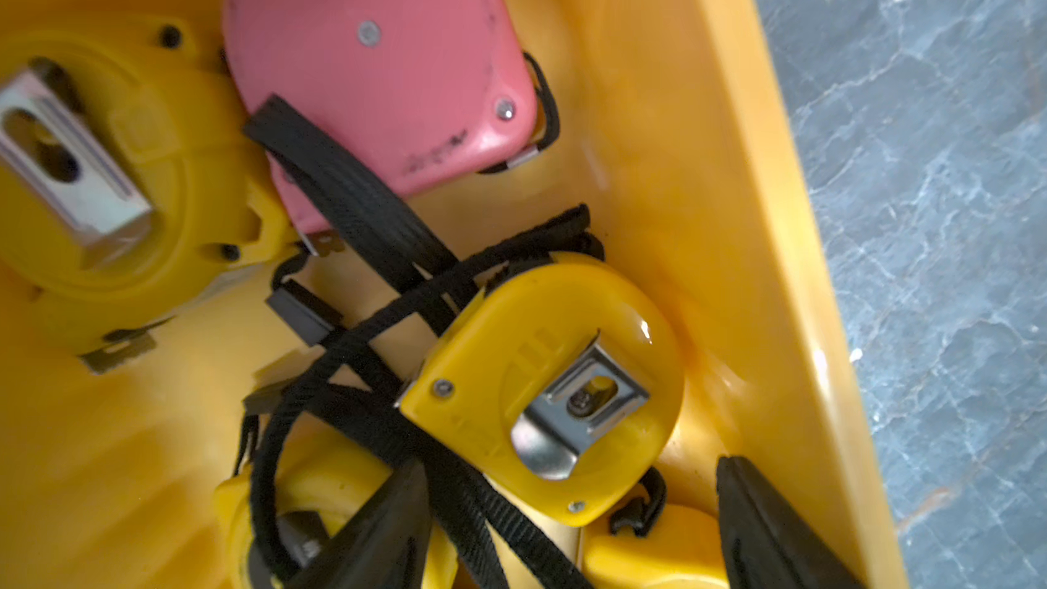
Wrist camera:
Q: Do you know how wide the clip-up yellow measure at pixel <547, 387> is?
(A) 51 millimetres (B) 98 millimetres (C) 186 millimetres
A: A
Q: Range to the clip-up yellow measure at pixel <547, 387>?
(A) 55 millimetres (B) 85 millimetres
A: B
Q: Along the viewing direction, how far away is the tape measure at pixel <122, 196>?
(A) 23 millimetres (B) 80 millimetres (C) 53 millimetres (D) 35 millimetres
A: B
